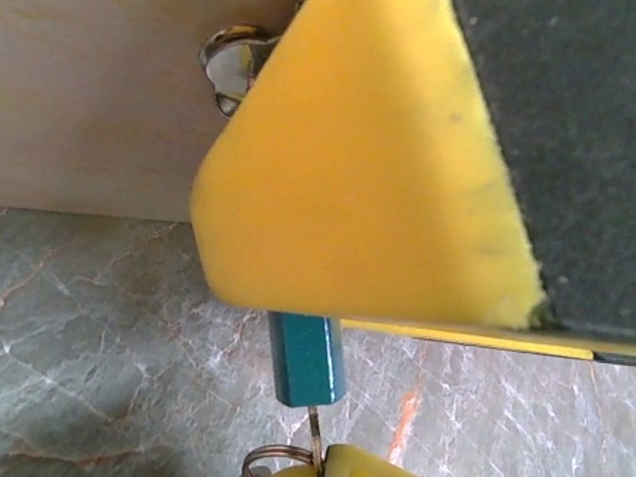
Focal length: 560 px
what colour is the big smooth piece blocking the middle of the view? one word Yellow
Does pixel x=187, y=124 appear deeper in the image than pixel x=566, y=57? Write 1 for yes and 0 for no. 1
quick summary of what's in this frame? A large yellow and dark grey piece fills much of the view, with a teal block, a metal ring and a yellow piece below it, a shiny metal fitting on a pale panel at upper left, and a grey marbled surface behind.
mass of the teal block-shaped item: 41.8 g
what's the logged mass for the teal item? 41.8 g
